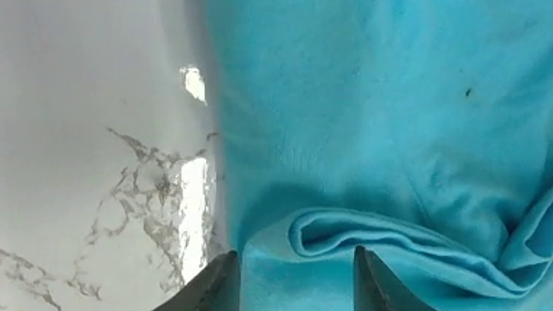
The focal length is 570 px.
I want to know how far the teal cloth near [444, 18] is from the camera. [cm] Roughly is fine. Tell me briefly.
About 18 centimetres.

how far left-right is the teal cloth near [444, 18] relative to the hand
[cm] Roughly is fine. Answer in a sentence.
My estimate is 5 centimetres to the right.

